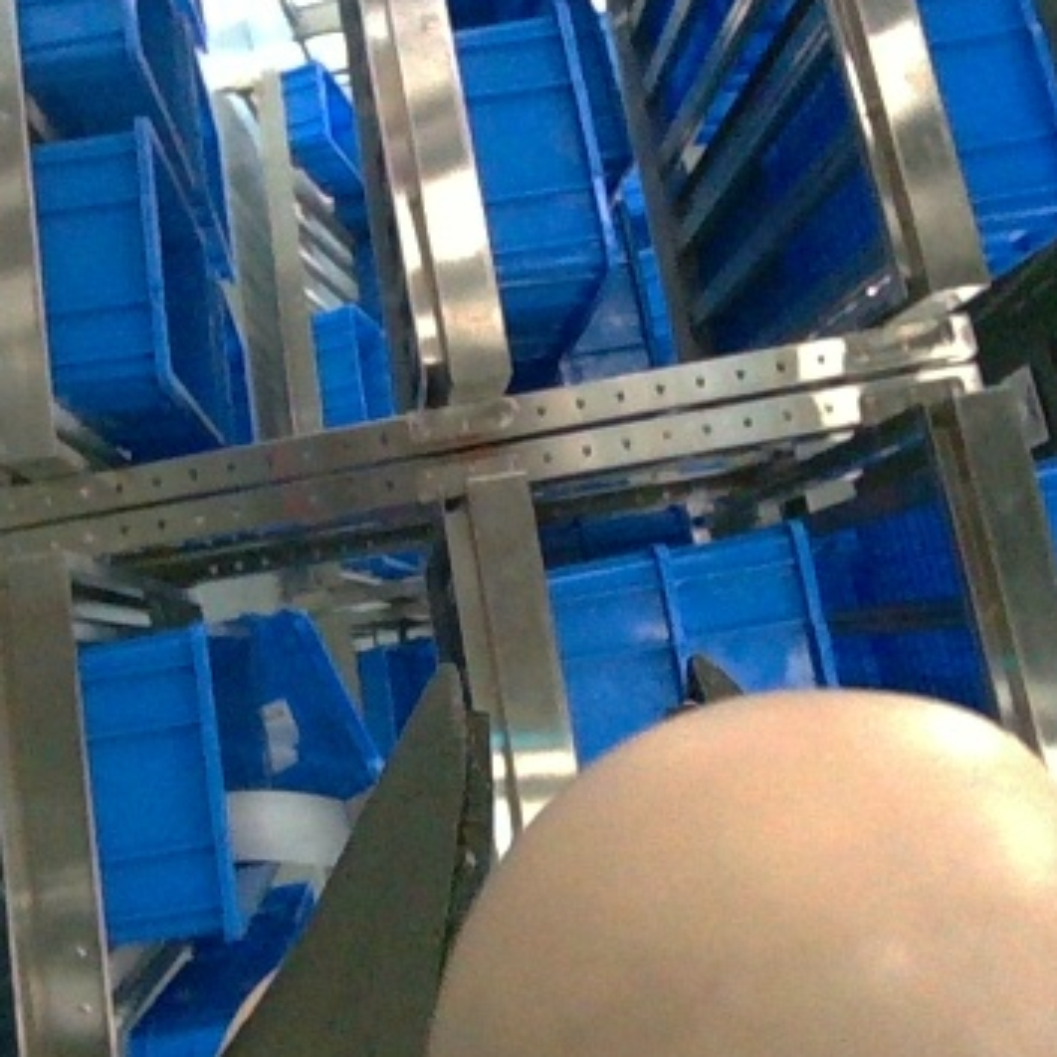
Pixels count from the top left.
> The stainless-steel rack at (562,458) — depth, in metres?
1.483 metres
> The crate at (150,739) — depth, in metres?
1.361 metres
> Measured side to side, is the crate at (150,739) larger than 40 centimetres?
No
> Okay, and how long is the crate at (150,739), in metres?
0.333 metres
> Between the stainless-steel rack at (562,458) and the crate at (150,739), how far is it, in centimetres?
58.7 centimetres
